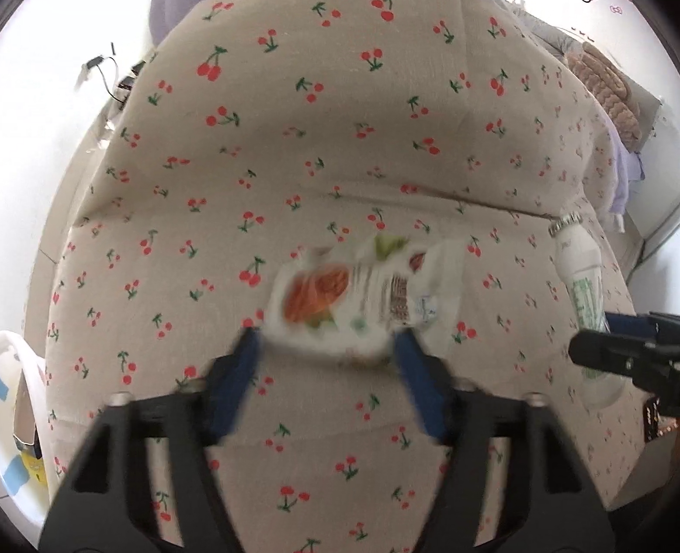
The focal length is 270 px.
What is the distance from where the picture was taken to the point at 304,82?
0.319 ft

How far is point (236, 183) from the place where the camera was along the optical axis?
0.527ft

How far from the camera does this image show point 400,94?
105 millimetres

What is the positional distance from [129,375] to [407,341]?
141 mm

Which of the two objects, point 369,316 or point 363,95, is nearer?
point 363,95

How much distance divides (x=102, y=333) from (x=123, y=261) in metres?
0.048

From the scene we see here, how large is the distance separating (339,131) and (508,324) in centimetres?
16.0

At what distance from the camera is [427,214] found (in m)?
0.180

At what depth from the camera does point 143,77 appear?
80 millimetres

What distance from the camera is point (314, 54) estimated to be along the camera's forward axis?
8.9 cm

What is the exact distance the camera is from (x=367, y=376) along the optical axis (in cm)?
12.7

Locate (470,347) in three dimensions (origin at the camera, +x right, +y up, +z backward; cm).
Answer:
(7.7, -4.2, -14.2)

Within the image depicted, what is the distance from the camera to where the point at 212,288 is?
134 millimetres

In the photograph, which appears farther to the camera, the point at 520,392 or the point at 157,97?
the point at 520,392

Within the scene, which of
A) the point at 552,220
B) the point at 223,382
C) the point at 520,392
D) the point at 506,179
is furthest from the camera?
the point at 552,220

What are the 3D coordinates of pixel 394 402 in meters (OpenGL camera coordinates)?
(0.028, -0.063, -0.123)

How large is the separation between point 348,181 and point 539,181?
0.519 feet

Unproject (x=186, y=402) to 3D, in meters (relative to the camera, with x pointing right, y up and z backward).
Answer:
(-0.045, -0.038, -0.064)

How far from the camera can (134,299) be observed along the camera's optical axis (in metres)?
0.121

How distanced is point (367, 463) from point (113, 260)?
0.188 meters

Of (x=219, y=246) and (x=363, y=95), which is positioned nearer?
(x=363, y=95)

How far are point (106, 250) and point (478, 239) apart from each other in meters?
0.266

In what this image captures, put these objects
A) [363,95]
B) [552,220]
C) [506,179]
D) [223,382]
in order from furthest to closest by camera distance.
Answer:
[552,220]
[506,179]
[363,95]
[223,382]
